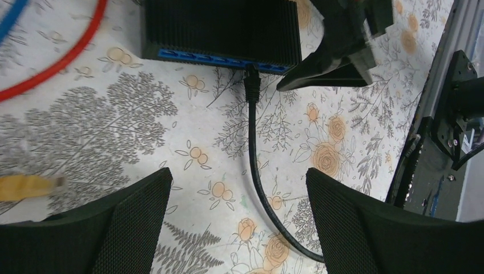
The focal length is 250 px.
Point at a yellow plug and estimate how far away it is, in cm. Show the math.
Position in the image: (29, 185)
Edge pixels: (32, 175), (33, 197)
Span in pixels = sqrt((33 - 32)^2 + (197 - 175)^2) = 22 px
Physical span: about 1.3 cm
Depth = focal length * physical span / span in pixels = 250 * 1.3 / 22 = 14.8 cm
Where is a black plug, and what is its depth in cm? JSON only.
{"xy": [251, 77], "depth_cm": 21.2}
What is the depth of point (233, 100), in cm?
22.5
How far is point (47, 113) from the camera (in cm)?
16.0
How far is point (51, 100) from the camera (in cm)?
16.2
